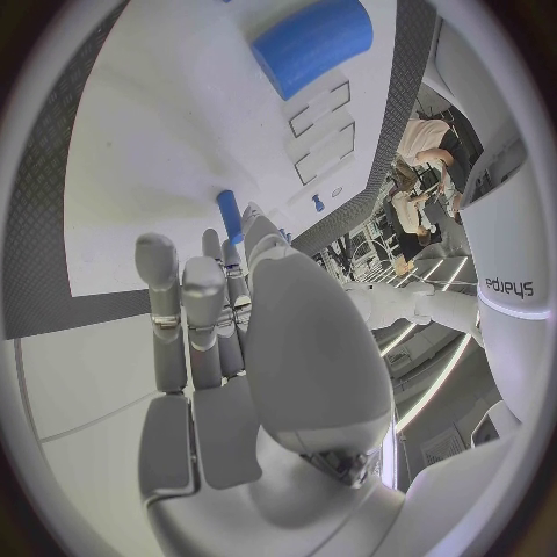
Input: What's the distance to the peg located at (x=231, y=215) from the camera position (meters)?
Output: 0.125 m
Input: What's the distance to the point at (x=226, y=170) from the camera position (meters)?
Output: 0.120 m
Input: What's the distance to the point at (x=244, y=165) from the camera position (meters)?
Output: 0.125 m
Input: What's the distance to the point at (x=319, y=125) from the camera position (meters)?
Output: 0.105 m
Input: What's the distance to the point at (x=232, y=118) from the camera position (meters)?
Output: 0.085 m
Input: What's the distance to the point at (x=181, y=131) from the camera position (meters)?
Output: 0.073 m
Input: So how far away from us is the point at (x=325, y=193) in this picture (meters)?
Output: 0.232 m
